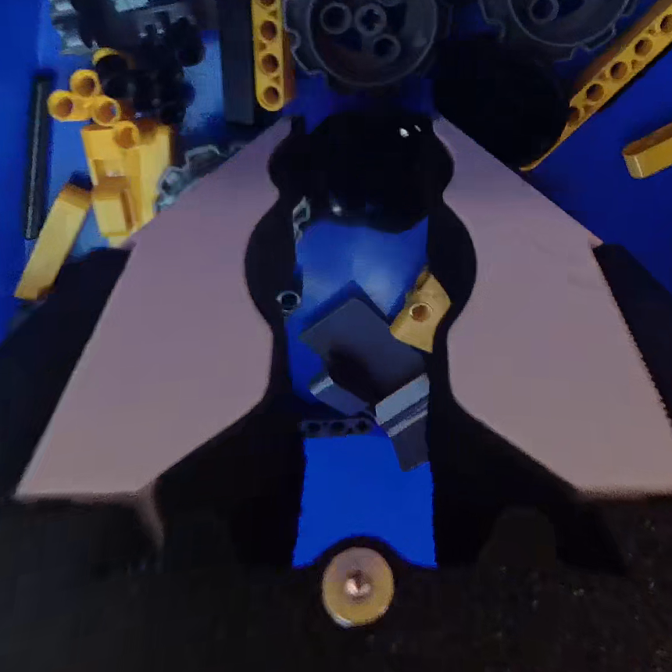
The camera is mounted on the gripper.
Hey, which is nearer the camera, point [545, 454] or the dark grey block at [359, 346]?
point [545, 454]
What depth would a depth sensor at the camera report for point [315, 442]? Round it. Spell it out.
twenty-two centimetres
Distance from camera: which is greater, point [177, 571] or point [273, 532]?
point [273, 532]
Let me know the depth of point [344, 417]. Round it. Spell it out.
twenty-two centimetres
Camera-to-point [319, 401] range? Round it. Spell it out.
twenty-two centimetres
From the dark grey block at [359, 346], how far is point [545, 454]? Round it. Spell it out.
thirteen centimetres
